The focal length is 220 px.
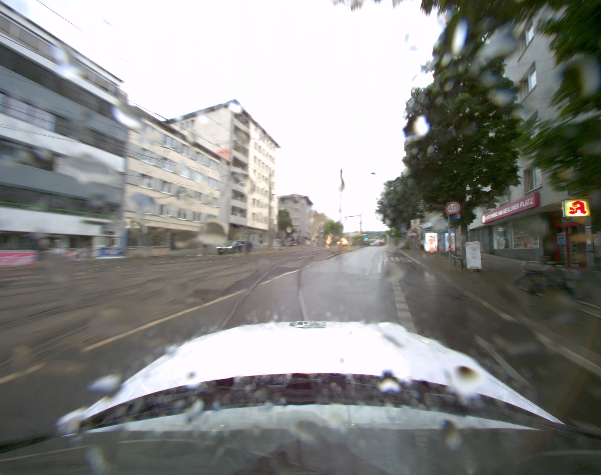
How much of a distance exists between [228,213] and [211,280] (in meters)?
30.1

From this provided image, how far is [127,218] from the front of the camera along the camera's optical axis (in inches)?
883

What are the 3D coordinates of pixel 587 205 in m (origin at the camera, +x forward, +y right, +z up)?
(9.69, 12.20, 1.32)

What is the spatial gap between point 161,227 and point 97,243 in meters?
6.20

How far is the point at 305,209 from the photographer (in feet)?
258

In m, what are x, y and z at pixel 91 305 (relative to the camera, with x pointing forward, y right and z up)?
(5.13, -4.87, -1.56)

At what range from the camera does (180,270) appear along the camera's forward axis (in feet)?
38.3

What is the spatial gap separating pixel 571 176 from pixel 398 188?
33113 mm

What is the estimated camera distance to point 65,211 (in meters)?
18.1

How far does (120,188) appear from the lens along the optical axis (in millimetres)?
21797

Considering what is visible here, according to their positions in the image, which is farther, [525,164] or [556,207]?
[556,207]

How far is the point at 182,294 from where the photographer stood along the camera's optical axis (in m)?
6.15

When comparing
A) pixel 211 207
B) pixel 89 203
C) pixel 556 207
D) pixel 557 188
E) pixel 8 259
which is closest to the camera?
pixel 557 188

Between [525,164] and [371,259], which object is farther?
[371,259]

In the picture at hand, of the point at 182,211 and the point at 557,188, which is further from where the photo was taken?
the point at 182,211

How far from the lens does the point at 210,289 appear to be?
675cm

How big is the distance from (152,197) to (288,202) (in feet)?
185

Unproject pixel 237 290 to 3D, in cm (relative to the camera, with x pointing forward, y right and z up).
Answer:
(650, -194, -155)

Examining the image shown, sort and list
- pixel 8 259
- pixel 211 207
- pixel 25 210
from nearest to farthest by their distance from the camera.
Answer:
1. pixel 8 259
2. pixel 25 210
3. pixel 211 207

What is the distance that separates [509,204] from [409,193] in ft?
59.9

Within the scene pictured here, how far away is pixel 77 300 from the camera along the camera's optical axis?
18.5ft

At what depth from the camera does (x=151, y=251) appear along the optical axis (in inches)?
852

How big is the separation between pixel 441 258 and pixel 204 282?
609 inches
